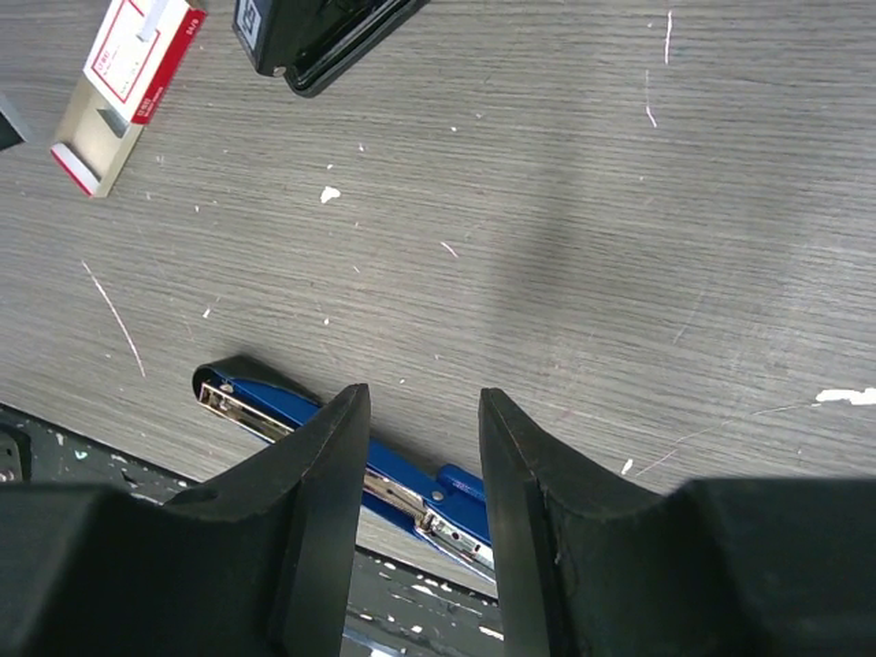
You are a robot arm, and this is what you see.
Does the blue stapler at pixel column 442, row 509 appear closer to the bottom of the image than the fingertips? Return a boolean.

true

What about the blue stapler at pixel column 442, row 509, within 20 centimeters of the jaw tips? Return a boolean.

true

